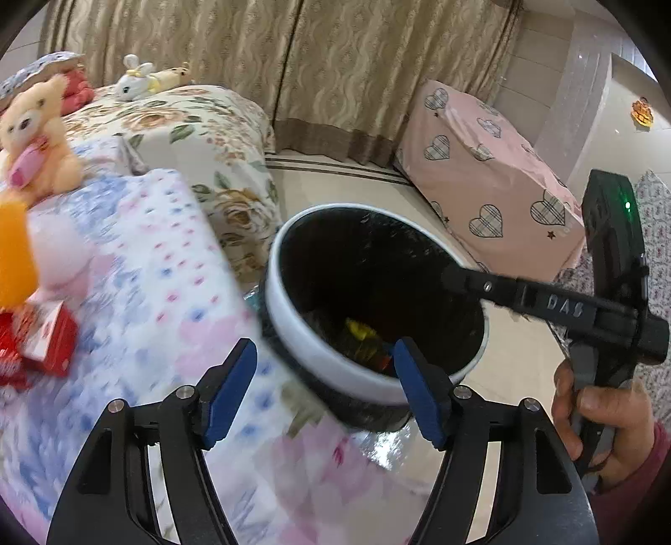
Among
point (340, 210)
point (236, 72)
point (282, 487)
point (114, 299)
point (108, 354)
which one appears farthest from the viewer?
point (236, 72)

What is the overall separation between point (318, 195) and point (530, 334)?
53.76 inches

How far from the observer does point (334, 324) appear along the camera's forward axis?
1.129 ft

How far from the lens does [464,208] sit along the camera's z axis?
128.4 centimetres

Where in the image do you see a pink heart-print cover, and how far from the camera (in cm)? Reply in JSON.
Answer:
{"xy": [495, 189], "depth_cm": 107.9}

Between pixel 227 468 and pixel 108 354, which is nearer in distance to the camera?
pixel 227 468

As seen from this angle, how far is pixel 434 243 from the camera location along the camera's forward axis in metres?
0.273

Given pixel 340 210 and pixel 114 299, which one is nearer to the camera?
pixel 114 299

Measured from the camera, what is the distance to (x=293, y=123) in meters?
1.524

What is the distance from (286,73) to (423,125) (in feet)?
3.169

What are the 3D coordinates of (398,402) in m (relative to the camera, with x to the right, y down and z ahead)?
(0.051, 0.085, 0.154)

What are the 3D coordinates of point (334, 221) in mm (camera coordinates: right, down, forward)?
(12, -56, 268)

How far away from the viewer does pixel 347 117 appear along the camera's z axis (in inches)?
60.20

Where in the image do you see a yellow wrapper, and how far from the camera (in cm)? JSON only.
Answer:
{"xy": [361, 329], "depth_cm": 34.2}

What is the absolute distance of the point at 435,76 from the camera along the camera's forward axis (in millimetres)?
1372

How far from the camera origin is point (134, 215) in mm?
232

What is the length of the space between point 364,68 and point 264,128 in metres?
0.840

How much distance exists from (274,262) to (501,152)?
1523 mm

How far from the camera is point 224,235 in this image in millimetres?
623
